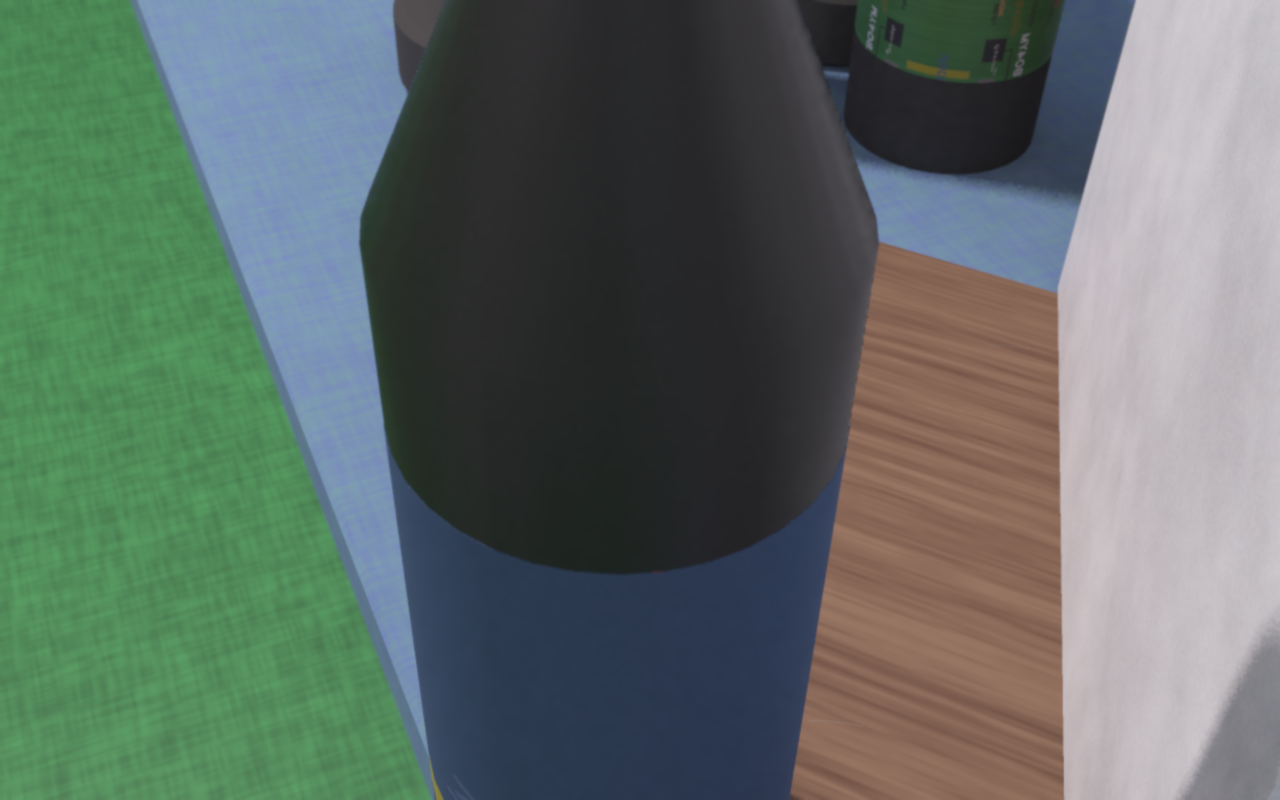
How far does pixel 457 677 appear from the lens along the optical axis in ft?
0.80

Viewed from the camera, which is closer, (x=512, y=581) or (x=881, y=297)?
(x=512, y=581)

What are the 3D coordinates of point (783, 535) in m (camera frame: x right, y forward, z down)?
(0.022, 0.219, 0.020)

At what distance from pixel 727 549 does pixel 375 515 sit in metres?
0.23

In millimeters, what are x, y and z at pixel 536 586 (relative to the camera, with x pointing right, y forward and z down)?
(-15, 215, 28)

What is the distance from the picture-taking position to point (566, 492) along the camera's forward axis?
20.0cm

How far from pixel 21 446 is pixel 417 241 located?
1.39 meters

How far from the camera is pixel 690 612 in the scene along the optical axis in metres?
0.22

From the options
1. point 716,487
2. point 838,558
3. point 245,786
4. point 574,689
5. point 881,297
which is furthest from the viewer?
point 245,786

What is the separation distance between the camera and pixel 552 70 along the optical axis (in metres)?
0.17

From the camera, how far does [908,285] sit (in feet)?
1.66

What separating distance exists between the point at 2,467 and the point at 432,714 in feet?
4.26

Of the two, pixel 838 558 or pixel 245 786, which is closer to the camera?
pixel 838 558

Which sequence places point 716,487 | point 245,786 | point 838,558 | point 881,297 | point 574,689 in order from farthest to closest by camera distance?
point 245,786 → point 881,297 → point 838,558 → point 574,689 → point 716,487

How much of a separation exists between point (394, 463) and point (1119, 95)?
0.30 m

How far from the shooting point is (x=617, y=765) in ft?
0.80

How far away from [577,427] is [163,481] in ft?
4.29

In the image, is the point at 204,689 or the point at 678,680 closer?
the point at 678,680

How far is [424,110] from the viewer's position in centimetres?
19.0

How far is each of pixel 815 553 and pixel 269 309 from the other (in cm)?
30.4

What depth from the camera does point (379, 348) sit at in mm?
211

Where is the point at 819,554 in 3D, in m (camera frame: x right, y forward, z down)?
(0.029, 0.237, 0.025)

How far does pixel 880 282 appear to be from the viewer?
506mm
